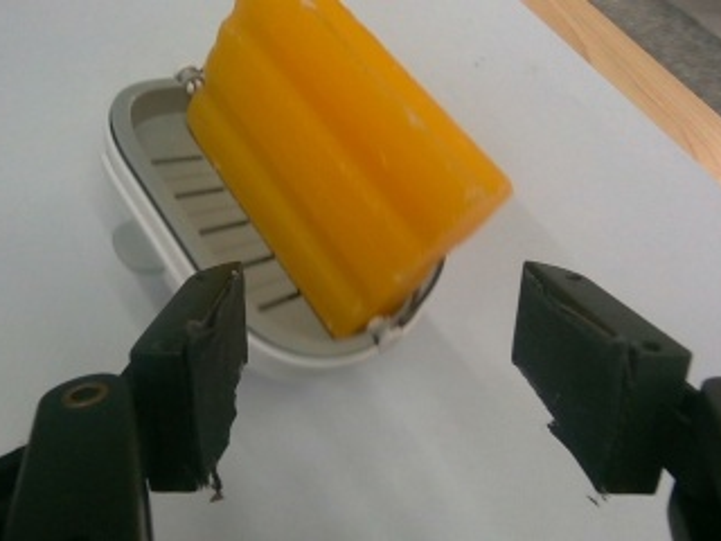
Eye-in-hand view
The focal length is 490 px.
> Find the white soap dish and give the pixel. Not visible? Then just say "NOT_FOUND".
column 138, row 170
> Estimate the camera's range to point column 330, row 170. [cm]
about 15.2 centimetres
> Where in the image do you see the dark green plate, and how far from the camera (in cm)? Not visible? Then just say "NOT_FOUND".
NOT_FOUND
